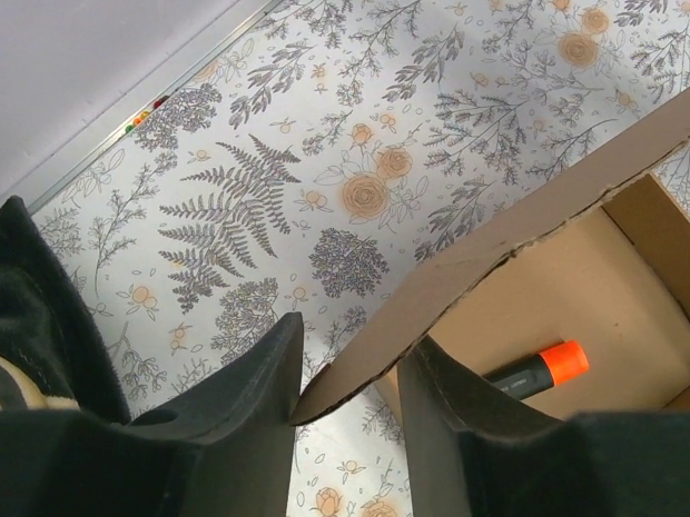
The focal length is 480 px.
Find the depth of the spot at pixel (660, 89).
That's 450 millimeters.

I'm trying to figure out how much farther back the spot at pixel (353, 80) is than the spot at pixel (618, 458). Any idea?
I'd say 398 millimeters.

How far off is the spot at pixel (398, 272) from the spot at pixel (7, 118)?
approx 306 millimeters

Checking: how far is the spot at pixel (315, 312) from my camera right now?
Around 377 millimeters.

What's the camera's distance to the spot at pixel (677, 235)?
Its depth is about 362 millimeters.

